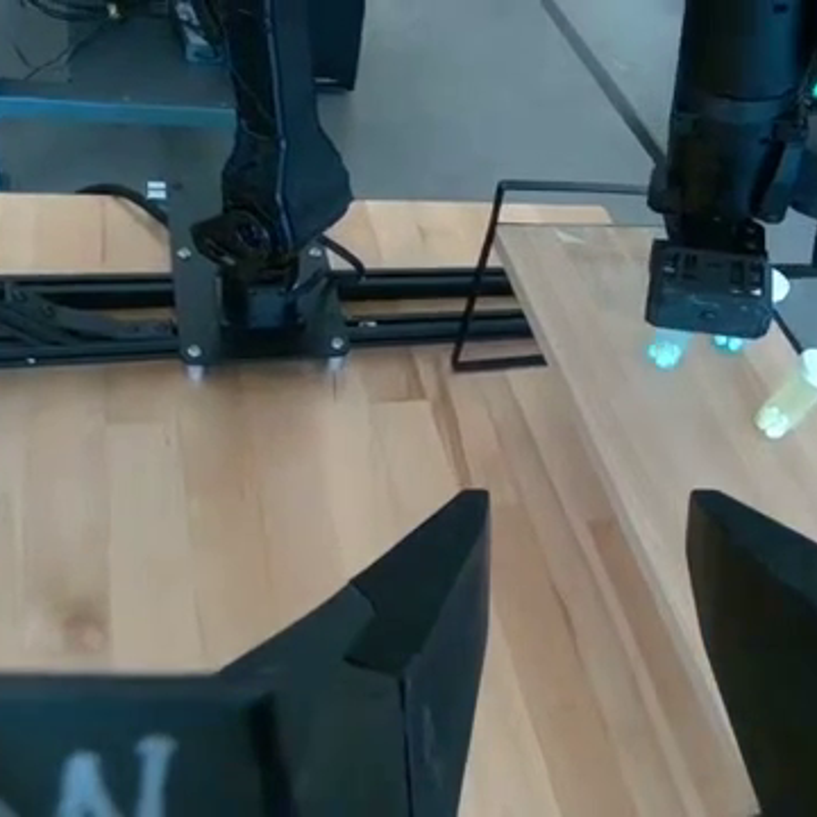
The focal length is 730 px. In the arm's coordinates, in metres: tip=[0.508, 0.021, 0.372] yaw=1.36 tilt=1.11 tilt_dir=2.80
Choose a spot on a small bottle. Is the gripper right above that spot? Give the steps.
Small bottle: pixel (815, 382)
Where the gripper would land: below the image
Gap right in the image: about 0.224 m
Gap up in the image: about 0.241 m
Image right, in the arm's axes = (cos(yaw), sin(yaw)) = (cos(1.36), sin(1.36)) = (0.209, 0.978)
Image up, in the arm's axes = (-sin(yaw), cos(yaw)) = (-0.978, 0.209)
Move = gap right * image right + gap up * image up = 0.224 * (0.209, 0.978) + 0.241 * (-0.978, 0.209) = (-0.189, 0.269) m
Target = tip + move = (0.508, 0.021) + (-0.189, 0.269) = (0.319, 0.290) m
Length of the move = sqrt((-0.189)^2 + 0.269^2) = 0.329 m
Lined up (within 0.02 m)? 0.329 >= 0.02, so no
